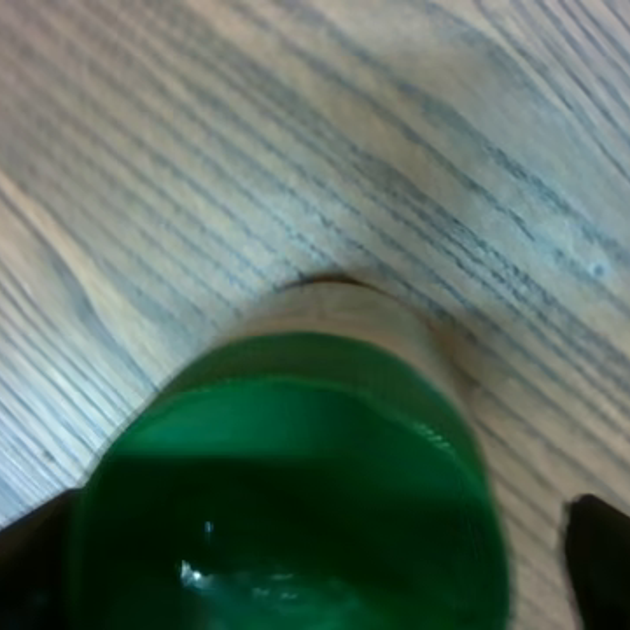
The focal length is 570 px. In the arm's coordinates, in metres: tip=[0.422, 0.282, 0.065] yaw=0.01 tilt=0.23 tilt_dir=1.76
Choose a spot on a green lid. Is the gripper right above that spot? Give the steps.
Green lid: pixel (284, 506)
Spot straight below the gripper: (335, 520)
Gap right in the picture ≈ -0.005 m
Gap up in the picture ≈ 0.015 m
Picture right, in the arm's axes = (cos(yaw), sin(yaw)) = (cos(0.01), sin(0.01)) = (1.000, 0.010)
Picture up, in the arm's axes = (-sin(yaw), cos(yaw)) = (-0.010, 1.000)
Move = gap right · picture right + gap up · picture up = -0.005 · (1.000, 0.010) + 0.015 · (-0.010, 1.000) = (-0.005, 0.015) m
New position = tip + move = (0.422, 0.282) + (-0.005, 0.015) = (0.417, 0.297) m
Length of the move = √((-0.005)² + 0.015²) = 0.016 m
Lined up (within 0.02 m)? 0.016 < 0.02, so yes
